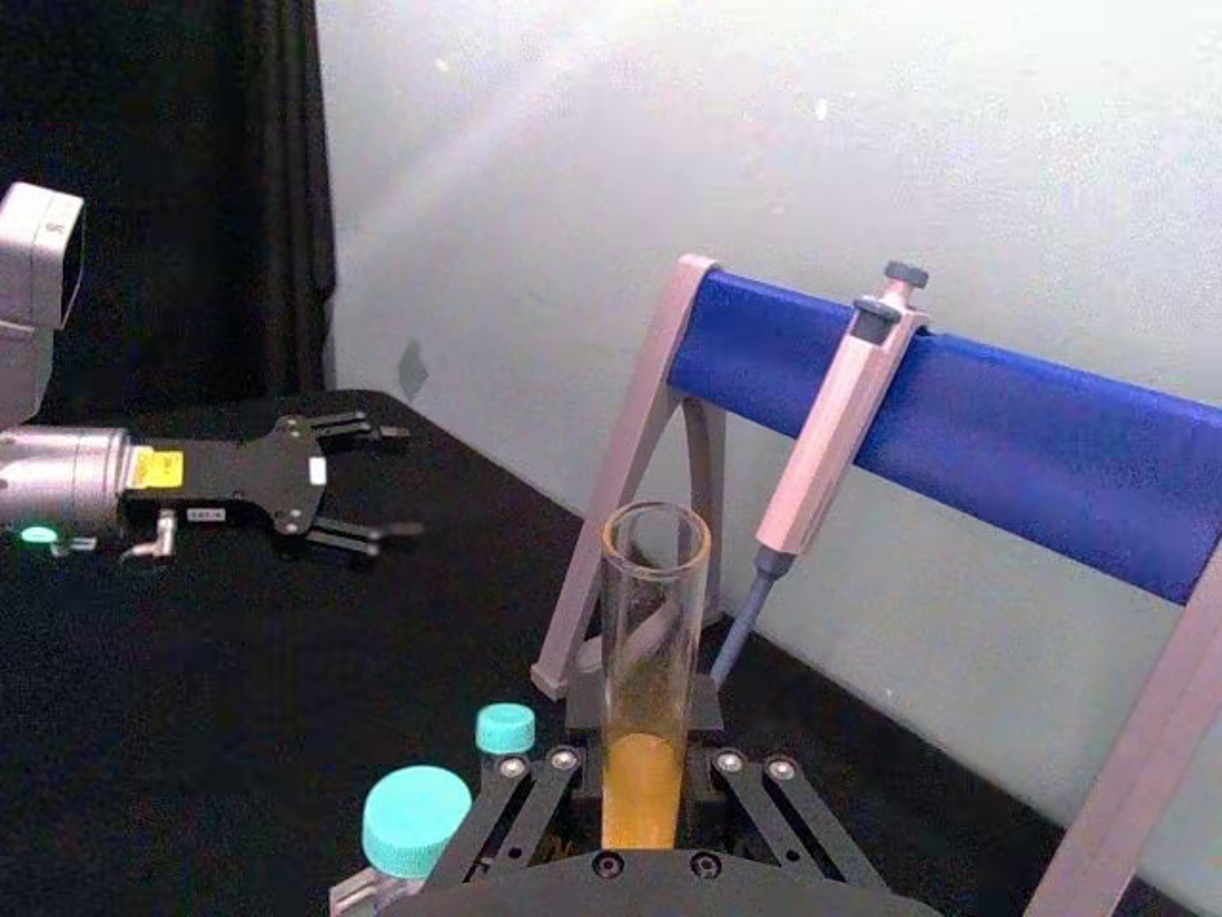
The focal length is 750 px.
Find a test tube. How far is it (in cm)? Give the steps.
Location: (655, 543)
Edges: (603, 674), (691, 677)
Size in the image = sqrt((691 - 603)^2 + (677 - 674)^2) = 88 px
Physical size ≈ 1.5 cm
Depth = focal length * physical size / size in the image = 750 * 1.5 / 88 = 12.8 cm
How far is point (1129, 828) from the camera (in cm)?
26.3
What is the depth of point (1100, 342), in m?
0.371
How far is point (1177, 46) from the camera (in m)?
0.329
